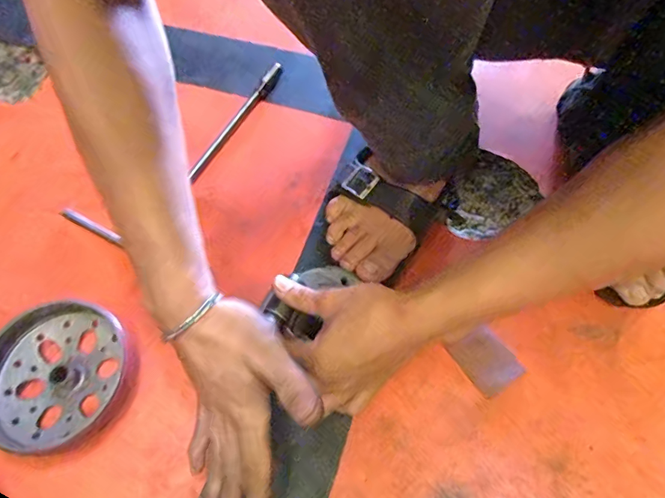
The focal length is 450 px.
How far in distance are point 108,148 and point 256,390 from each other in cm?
18.4

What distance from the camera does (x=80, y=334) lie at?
1.461 feet

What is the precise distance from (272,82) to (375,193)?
24.5 centimetres

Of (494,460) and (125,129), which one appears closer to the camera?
(125,129)

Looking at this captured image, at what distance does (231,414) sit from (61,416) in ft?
0.705

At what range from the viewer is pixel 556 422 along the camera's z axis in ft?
1.341

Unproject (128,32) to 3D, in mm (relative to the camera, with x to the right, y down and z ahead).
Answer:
(-126, -134, 276)

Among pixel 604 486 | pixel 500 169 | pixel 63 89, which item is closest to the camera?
pixel 63 89

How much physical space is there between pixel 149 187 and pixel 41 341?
0.260m

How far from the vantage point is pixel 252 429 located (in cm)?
30.3

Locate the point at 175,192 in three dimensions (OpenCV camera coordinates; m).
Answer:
(-0.108, -0.039, 0.308)

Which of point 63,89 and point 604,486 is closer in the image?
point 63,89

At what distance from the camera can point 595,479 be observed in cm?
38.3

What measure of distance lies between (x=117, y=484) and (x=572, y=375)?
0.427 m

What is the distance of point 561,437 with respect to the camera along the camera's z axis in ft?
1.320

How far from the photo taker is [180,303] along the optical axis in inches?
11.85

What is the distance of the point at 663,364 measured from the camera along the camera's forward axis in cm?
42.4

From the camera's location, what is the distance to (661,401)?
0.409 meters

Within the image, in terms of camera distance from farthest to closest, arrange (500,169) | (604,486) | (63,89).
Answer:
(500,169) → (604,486) → (63,89)

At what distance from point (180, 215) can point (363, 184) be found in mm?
211

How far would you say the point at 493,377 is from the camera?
426mm

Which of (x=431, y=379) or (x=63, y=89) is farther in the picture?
(x=431, y=379)

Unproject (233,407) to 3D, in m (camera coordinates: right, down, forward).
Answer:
(-0.068, 0.109, 0.307)
